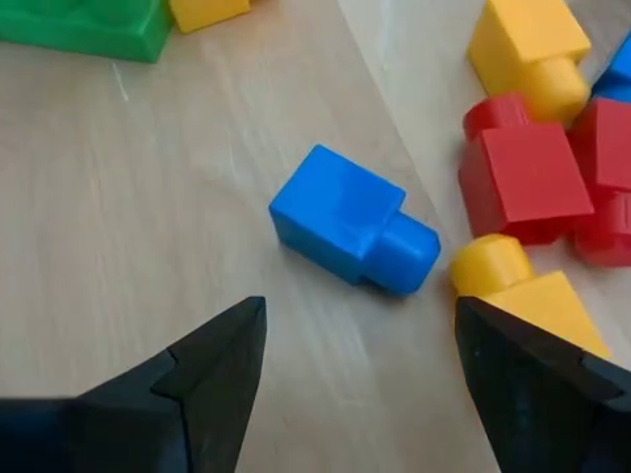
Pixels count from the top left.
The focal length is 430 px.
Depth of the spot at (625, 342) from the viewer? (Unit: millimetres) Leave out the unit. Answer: 156
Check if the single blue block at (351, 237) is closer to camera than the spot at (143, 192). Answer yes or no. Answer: Yes
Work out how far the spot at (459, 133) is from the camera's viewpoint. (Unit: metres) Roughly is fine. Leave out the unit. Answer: 0.19
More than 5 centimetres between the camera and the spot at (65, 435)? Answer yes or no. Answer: No
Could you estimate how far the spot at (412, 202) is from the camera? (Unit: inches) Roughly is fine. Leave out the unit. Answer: 7
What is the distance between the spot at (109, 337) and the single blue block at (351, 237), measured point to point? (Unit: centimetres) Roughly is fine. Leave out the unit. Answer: 10
